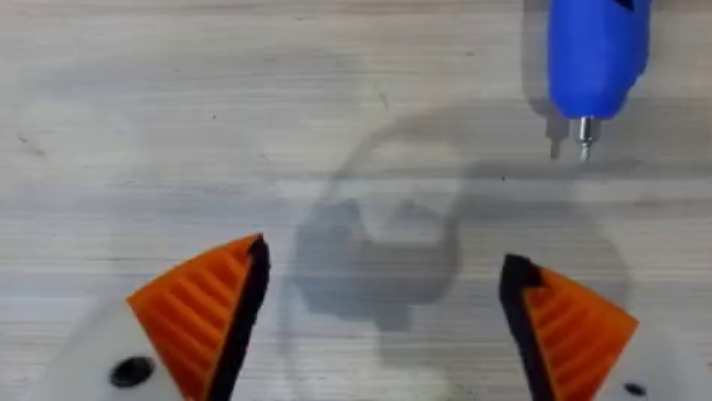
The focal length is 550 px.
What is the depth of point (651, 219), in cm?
30.2
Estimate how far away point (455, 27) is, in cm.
29.4
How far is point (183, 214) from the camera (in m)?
0.316
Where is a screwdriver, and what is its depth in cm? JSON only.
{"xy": [596, 38], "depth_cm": 25.0}
